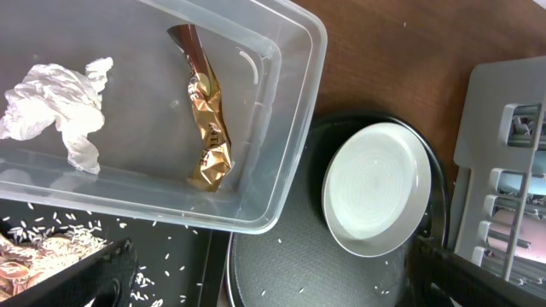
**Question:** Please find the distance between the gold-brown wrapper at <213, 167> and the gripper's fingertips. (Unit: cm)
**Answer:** That's about 19.3 cm.

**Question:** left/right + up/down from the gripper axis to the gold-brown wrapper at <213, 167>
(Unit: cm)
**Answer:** It's 5.9 cm to the left and 6.2 cm down.

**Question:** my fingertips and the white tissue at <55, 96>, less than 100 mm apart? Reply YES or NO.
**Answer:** NO

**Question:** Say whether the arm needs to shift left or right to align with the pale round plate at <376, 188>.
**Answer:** Right, judging by the image.

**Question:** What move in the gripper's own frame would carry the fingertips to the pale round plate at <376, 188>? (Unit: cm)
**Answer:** The fingertips will meet the pale round plate at <376, 188> after a gripper-frame move of 14.9 cm to the right, 14.7 cm down and 26.6 cm forward.

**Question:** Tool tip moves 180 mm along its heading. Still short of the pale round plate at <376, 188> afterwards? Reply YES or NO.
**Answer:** YES

